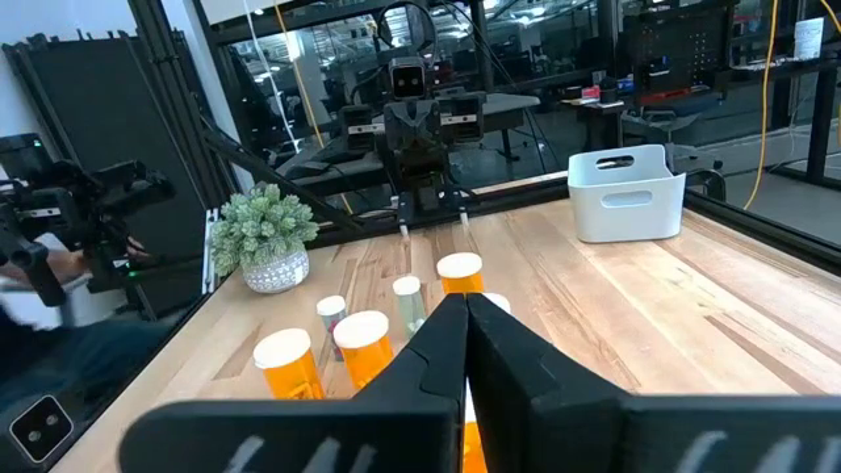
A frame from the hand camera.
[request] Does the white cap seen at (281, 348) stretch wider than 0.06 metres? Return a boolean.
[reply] False
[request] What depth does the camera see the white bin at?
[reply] 0.526 metres.
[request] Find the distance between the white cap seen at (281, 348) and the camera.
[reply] 0.345 metres.
